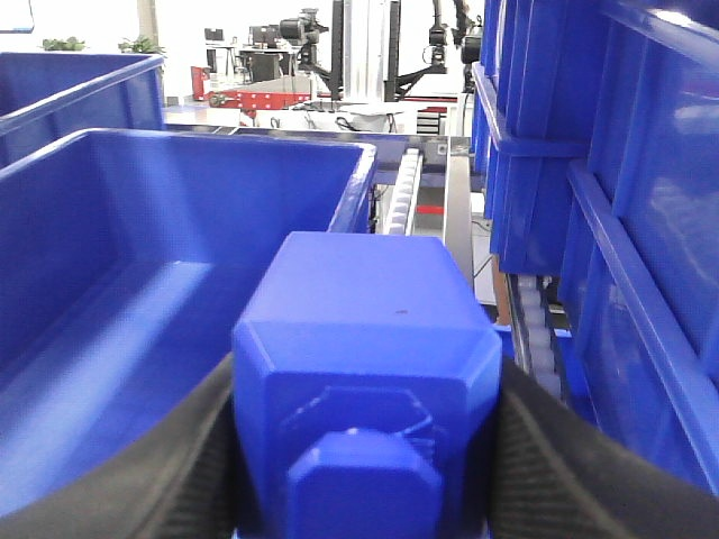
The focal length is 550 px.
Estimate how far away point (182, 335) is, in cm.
58.2
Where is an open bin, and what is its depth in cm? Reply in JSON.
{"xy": [169, 226], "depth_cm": 69.3}
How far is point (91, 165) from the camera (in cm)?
65.2
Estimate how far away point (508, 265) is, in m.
0.68
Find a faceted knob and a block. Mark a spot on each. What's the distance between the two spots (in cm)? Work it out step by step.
Faceted knob: pixel (361, 483), depth ≈ 7.7 cm
Block: pixel (365, 325), depth ≈ 9.3 cm
Offset in the image plane ≈ 2.0 cm
Depth offset = 9.3 - 7.7 = 1.6 cm
Straight-line distance = sqrt(offset in the image plane^2 + depth offset^2) = sqrt(2.0^2 + 1.6^2) = 2.6 cm
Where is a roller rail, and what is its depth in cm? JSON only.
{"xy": [402, 190], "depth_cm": 94.8}
